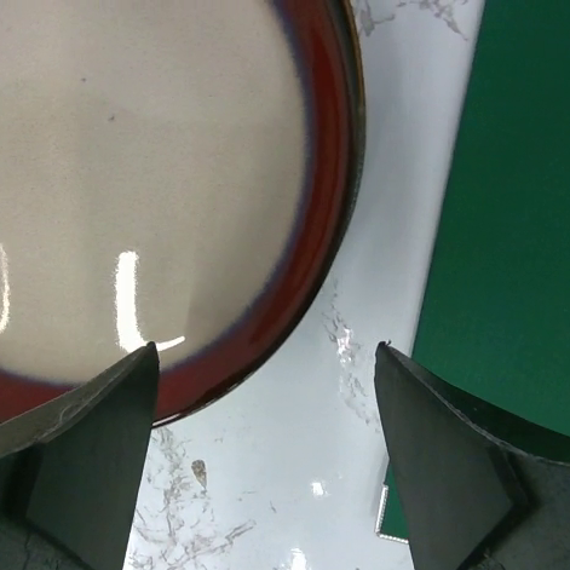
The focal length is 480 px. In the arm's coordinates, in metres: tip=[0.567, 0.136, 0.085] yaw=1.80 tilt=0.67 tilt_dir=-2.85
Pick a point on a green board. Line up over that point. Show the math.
Green board: at (541, 321)
Going straight down, the gripper lands at: (267, 346)
Gap right in the image ~ 0.109 m
Gap up in the image ~ 0.000 m
Image right, in the arm's axes = (cos(yaw), sin(yaw)) = (cos(1.80), sin(1.80)) = (-0.227, 0.974)
Image up, in the arm's axes = (-sin(yaw), cos(yaw)) = (-0.974, -0.227)
Move = gap right * image right + gap up * image up = 0.109 * (-0.227, 0.974) + 0.000 * (-0.974, -0.227) = (-0.025, 0.106) m
Goal = tip + move = (0.567, 0.136) + (-0.025, 0.106) = (0.542, 0.242) m
Distance to move = sqrt((-0.025)**2 + 0.106**2) = 0.109 m
Lined up before the move (within 0.02 m)? 0.109 >= 0.02, so no
